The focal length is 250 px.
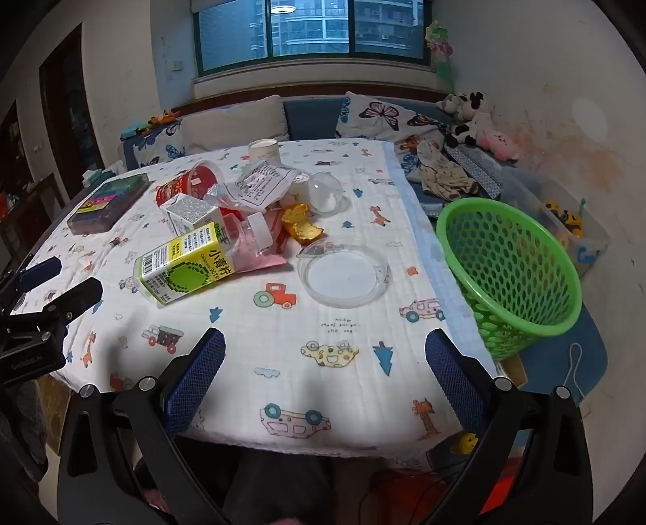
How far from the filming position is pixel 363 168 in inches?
19.34

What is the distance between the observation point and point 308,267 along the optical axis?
284mm

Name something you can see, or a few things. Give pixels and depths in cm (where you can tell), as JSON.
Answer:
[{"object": "clear lid", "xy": [343, 277]}, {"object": "printed cloth", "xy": [323, 364], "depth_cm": 19.9}]

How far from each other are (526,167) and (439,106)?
2.067ft

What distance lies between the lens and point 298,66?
4.981ft

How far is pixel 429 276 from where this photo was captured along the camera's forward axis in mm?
265

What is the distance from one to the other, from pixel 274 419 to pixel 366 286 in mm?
161

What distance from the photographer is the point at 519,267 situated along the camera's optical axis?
0.378 m

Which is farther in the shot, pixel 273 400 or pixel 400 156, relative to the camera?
pixel 400 156

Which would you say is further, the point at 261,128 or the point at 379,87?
the point at 379,87

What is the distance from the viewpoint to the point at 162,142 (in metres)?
1.141

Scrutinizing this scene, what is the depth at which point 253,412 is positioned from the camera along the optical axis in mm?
167

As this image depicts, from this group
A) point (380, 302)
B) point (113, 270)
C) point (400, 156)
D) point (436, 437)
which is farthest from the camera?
point (400, 156)

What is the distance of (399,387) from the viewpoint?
180 mm

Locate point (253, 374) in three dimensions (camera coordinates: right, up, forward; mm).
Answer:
(-61, -98, 192)

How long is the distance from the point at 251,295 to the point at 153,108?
5.945ft

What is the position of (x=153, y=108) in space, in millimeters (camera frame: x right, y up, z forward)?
(-1189, 1053, 1178)

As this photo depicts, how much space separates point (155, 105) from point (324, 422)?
1.949 m
